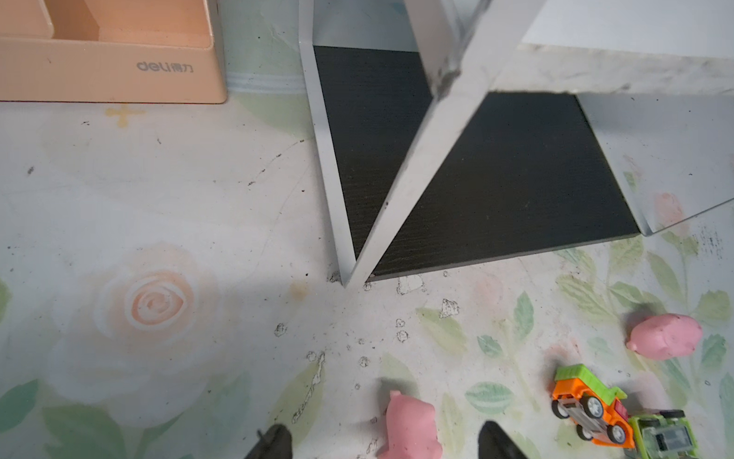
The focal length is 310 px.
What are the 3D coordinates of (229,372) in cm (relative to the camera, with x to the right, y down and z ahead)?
(-7.9, 7.8, 18.3)

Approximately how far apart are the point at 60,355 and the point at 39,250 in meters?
0.059

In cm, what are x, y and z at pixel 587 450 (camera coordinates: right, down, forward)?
(15.9, 14.8, 20.6)

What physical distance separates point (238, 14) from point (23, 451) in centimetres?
30.5

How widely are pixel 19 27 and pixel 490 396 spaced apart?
1.201ft

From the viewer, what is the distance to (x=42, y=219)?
19.4cm

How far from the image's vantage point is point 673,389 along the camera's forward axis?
237 mm

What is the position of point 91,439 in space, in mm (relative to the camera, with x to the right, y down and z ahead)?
(-139, 100, 160)

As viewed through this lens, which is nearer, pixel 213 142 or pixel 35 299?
pixel 35 299

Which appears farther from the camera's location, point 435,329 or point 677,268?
point 677,268

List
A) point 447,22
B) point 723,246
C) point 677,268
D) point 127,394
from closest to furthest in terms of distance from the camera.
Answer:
point 447,22, point 127,394, point 677,268, point 723,246

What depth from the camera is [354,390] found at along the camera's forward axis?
19.1 centimetres

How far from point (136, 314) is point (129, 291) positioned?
0.045 ft

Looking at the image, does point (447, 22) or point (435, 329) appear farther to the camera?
point (435, 329)

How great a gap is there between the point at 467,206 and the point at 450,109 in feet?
0.614

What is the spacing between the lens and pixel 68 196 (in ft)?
0.663

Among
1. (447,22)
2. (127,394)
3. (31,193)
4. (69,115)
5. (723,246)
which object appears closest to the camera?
(447,22)

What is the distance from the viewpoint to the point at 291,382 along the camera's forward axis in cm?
18.7

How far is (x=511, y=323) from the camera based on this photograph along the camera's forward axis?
22.9 centimetres

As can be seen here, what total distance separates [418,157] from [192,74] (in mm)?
200

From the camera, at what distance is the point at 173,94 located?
0.751 ft

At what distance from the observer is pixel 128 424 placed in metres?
0.165

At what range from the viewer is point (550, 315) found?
0.782 feet
